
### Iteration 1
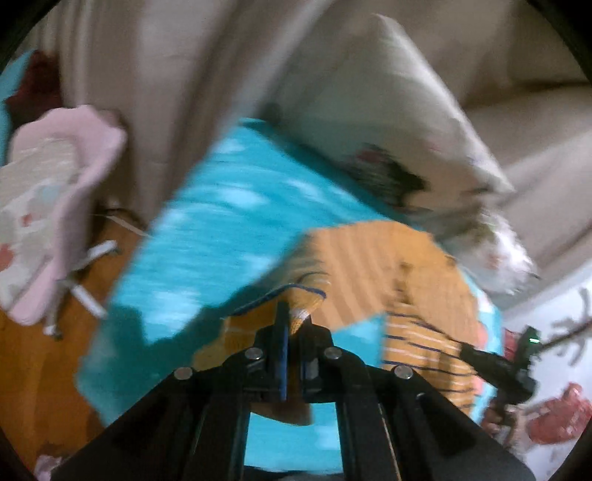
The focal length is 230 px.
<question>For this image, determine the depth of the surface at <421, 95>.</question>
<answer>approx. 22cm</answer>
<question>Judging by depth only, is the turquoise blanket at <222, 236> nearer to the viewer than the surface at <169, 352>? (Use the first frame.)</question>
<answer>no</answer>

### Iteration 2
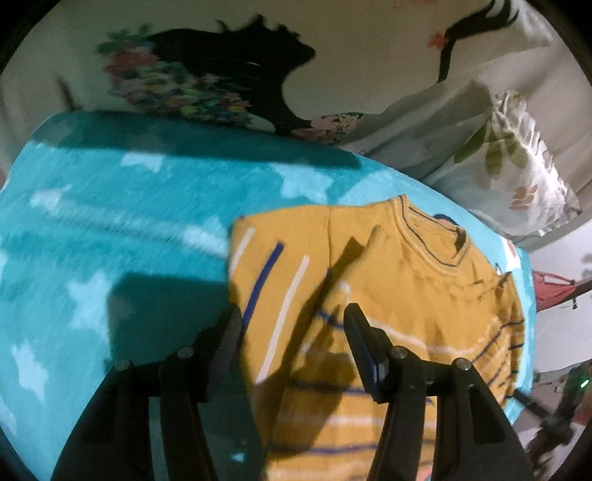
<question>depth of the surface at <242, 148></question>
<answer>approx. 19cm</answer>
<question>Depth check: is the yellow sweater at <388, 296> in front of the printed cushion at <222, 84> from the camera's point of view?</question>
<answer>no</answer>
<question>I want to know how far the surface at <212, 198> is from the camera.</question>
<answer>approx. 17cm</answer>
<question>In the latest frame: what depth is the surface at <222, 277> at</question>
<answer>approx. 15cm</answer>

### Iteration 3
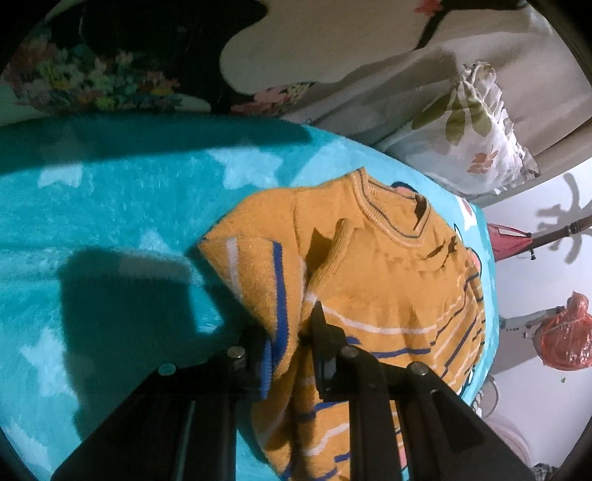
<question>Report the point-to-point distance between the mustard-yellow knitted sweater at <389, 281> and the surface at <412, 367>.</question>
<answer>approx. 12cm</answer>
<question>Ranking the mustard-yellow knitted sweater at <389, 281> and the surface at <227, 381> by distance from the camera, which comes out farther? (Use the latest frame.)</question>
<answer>the mustard-yellow knitted sweater at <389, 281></answer>
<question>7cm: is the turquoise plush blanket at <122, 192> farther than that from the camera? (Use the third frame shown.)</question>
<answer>yes</answer>
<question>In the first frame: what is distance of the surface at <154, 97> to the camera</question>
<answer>approx. 34cm</answer>
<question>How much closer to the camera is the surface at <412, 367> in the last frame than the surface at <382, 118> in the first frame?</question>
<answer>22cm</answer>
